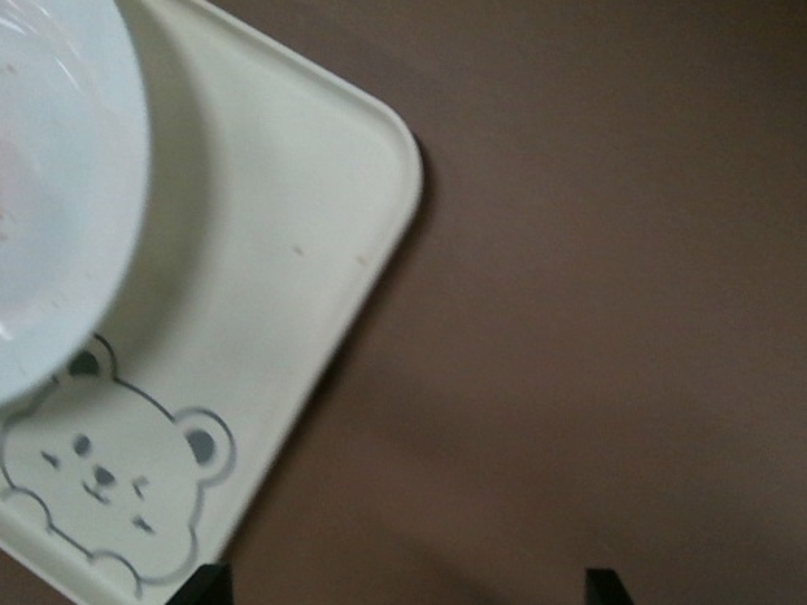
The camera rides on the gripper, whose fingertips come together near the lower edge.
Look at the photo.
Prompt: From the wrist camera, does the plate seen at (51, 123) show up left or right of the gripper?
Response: left

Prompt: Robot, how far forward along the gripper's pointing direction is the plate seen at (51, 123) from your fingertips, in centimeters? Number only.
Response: 13.2

